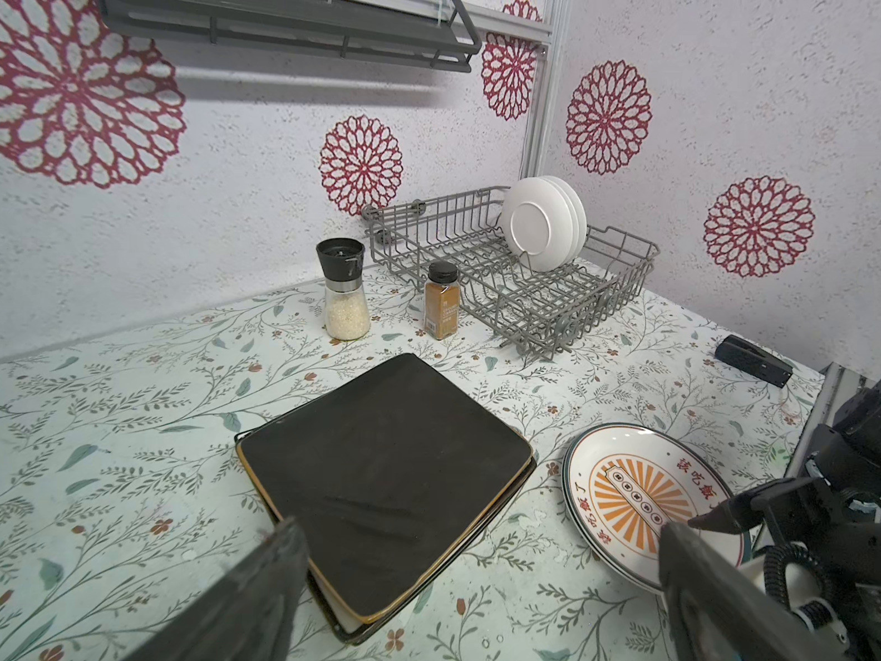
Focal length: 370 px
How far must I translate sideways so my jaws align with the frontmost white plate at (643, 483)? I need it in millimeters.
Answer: Right: 173 mm.
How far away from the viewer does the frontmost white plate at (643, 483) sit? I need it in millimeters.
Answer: 406 mm.
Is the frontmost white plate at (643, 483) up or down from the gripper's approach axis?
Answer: Down.
